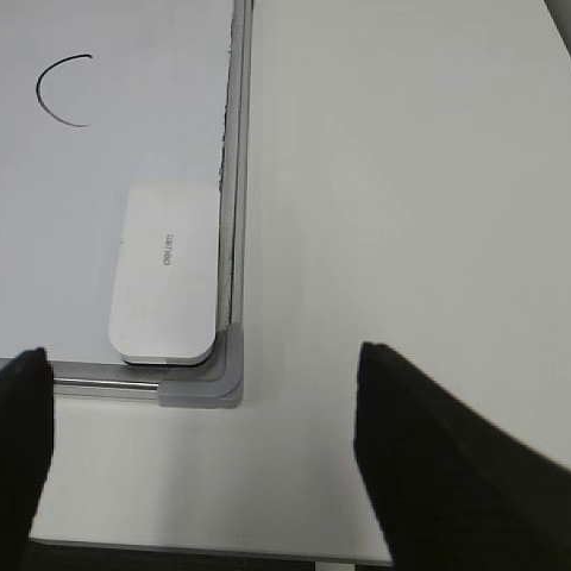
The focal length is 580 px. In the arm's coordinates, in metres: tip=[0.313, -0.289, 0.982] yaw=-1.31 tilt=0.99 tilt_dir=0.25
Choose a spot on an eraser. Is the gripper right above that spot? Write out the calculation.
Eraser: at (165, 289)
Spot straight below the gripper: (191, 535)
Error right in the image ≈ -0.015 m
Error up in the image ≈ 0.128 m
Image right, in the arm's axes = (cos(yaw), sin(yaw)) = (cos(-1.31), sin(-1.31)) = (0.258, -0.966)
Image up, in the arm's axes = (-sin(yaw), cos(yaw)) = (0.966, 0.258)
Move = error right × image right + error up × image up = -0.015 × (0.258, -0.966) + 0.128 × (0.966, 0.258) = (0.120, 0.048) m
Target = tip + move = (0.313, -0.289) + (0.120, 0.048) = (0.433, -0.241) m
Length of the move = √(0.120² + 0.048²) = 0.129 m
Lined up (within 0.02 m)? 0.129 ≥ 0.02, so no
